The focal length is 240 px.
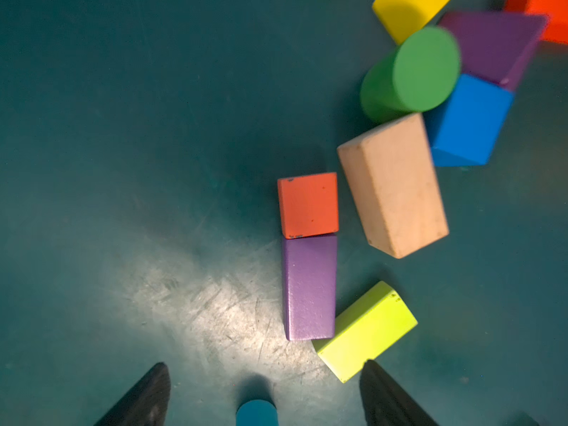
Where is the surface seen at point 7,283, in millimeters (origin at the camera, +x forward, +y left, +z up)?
(122, 161, -38)

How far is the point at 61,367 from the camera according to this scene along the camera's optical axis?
0.134m

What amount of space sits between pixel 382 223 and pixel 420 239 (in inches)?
0.81

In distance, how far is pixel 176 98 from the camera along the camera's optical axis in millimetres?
124

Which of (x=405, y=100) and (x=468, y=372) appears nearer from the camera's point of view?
(x=405, y=100)

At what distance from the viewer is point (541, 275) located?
0.178 m

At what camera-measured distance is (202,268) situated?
0.140m

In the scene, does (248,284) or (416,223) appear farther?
(248,284)

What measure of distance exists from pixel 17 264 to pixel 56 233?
1.17 inches

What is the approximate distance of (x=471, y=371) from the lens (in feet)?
0.603

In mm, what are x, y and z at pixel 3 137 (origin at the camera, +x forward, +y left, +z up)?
(113, 144, 37)

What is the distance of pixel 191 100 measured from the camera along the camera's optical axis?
4.95 inches

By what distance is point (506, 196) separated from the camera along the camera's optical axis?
164 millimetres

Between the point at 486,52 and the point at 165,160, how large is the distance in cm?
16.4

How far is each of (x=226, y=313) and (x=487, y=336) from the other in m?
0.189

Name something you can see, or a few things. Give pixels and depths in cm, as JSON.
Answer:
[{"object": "purple wedge", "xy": [493, 48], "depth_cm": 12.5}, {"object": "purple brick", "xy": [310, 288], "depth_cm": 13.6}]

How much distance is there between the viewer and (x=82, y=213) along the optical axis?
124 mm

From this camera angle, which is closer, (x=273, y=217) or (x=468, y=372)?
(x=273, y=217)
